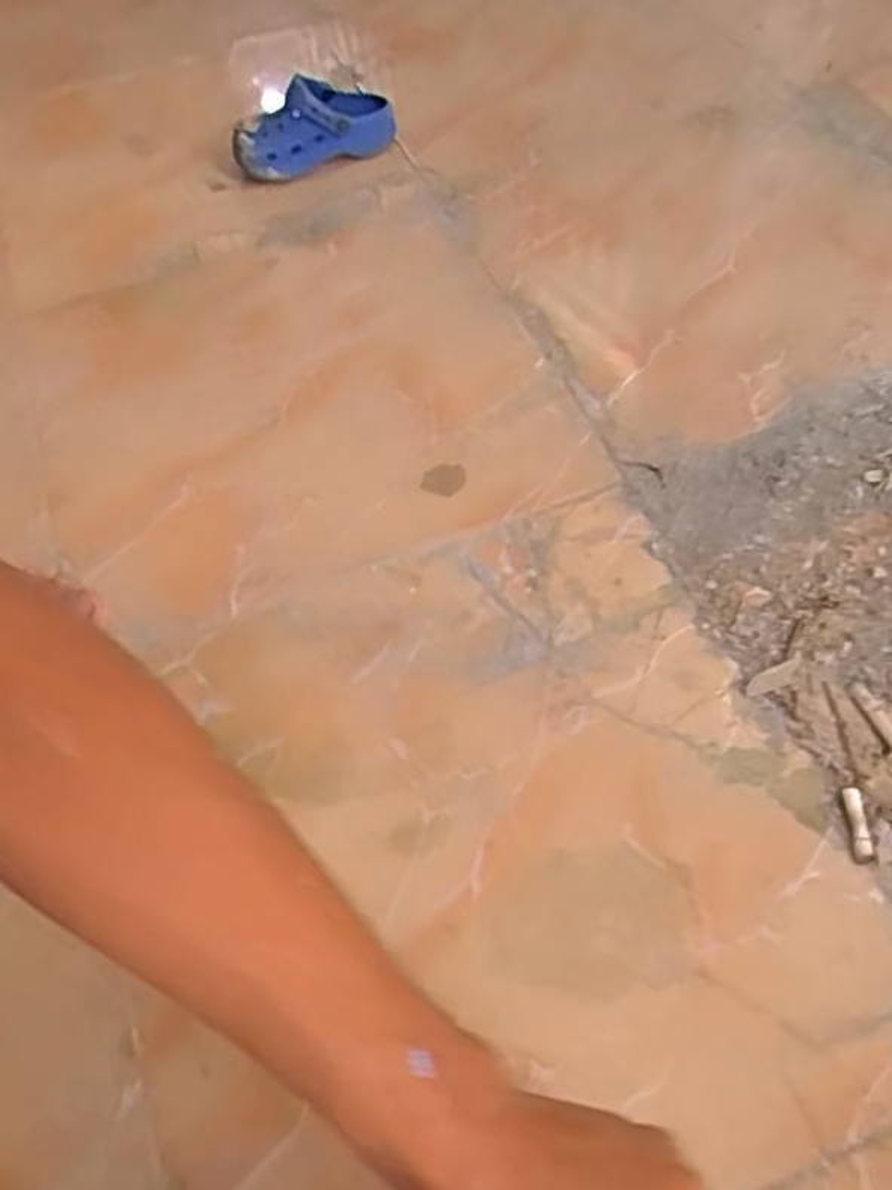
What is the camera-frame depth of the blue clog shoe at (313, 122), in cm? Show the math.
Edges: (231, 147), (389, 101)
Physical size across the view ≈ 16.1 cm
Size in the image = √((389 − 231)² + (147 − 101)²) = 165 px
Focal length ≈ 920 px
Depth = focal length × physical size ÷ size in the image = 920 × 16.1 ÷ 165 = 89.8 cm
